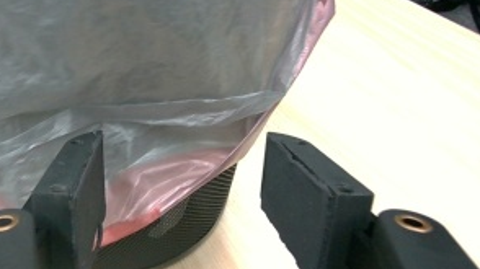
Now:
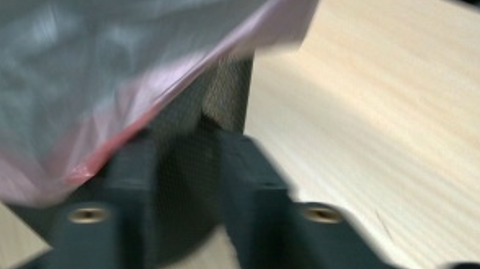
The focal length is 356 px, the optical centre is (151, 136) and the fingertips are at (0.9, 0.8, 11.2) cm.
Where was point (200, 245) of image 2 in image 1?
[195, 245]
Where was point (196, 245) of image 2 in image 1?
[192, 245]
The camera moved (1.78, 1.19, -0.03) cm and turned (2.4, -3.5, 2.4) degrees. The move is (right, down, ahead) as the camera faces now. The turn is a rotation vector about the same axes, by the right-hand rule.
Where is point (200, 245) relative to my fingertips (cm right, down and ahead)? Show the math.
In image 1: (195, 245)
Lens distortion: small
With the camera's turn undone = (195, 245) rotated by (-2.4, 3.5, -2.4) degrees = (223, 260)
Shift in x = 223 - 200 = 23 px
Pixels from centre = 223 - 151 = 72 px
Depth = (focal length · move right - pixels from centre · move ahead) / shift = (356 · 1.78 - 72 · (-0.03)) / 23 = (633.68 - (-2.16)) / 23 = 635.84 / 23 = 27.6 cm
Right of the camera = (x - centre x) · depth / focal length = (200 - 151) · 27.6 / 356 = 3.8 cm
Down from the camera = (y - centre y) · depth / focal length = (245 - 136) · 27.6 / 356 = 8.5 cm
From the fingertips = (right, down, depth) - fingertips = (3.8, 8.5, 27.6) - (0.9, 0.8, 11.2) = (2.9, 7.7, 16.4) cm
Between the fingers? no
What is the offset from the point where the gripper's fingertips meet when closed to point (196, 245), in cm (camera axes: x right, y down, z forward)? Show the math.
In image 1: (192, 245)
Lens distortion: small
With the camera's turn undone = (192, 245) rotated by (-2.4, 3.5, -2.4) degrees = (220, 260)
Shift in x = 220 - 196 = 24 px
Pixels from centre = 220 - 151 = 69 px
Depth = (focal length · move right - pixels from centre · move ahead) / shift = (356 · 1.78 - 69 · (-0.03)) / 24 = (633.68 - (-2.07)) / 24 = 635.75 / 24 = 26.5 cm
Right of the camera = (x - centre x) · depth / focal length = (196 - 151) · 26.5 / 356 = 3.3 cm
Down from the camera = (y - centre y) · depth / focal length = (245 - 136) · 26.5 / 356 = 8.1 cm
From the fingertips = (right, down, depth) - fingertips = (3.3, 8.1, 26.5) - (0.9, 0.8, 11.2) = (2.4, 7.3, 15.3) cm
Between the fingers? no
